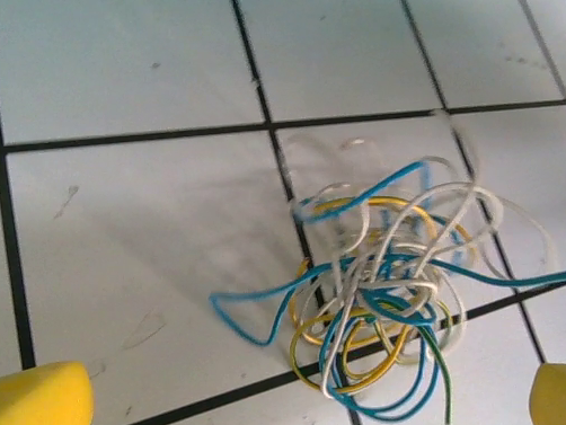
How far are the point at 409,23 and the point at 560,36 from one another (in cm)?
12.3

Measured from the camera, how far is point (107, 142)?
0.551 feet

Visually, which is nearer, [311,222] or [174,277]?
[174,277]

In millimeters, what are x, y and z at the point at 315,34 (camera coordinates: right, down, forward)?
(16, -87, 218)

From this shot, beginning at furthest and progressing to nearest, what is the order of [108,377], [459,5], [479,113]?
[459,5], [479,113], [108,377]

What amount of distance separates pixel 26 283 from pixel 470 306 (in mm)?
175

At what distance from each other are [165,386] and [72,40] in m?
0.13

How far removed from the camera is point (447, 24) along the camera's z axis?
0.830 feet

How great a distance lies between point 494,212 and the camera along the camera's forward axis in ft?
0.71

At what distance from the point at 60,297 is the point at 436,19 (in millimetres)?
235

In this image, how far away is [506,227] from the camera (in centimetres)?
21.8

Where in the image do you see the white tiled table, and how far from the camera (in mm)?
[114, 63], 179 mm

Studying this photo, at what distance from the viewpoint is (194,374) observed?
15.1 cm

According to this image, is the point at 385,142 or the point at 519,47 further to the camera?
the point at 519,47

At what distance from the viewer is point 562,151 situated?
0.823 ft

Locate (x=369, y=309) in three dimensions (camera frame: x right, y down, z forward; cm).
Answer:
(3.1, 3.4, 15.6)

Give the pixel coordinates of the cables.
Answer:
(385, 311)

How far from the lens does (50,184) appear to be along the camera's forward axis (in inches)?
6.17

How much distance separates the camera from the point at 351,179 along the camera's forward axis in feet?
0.65
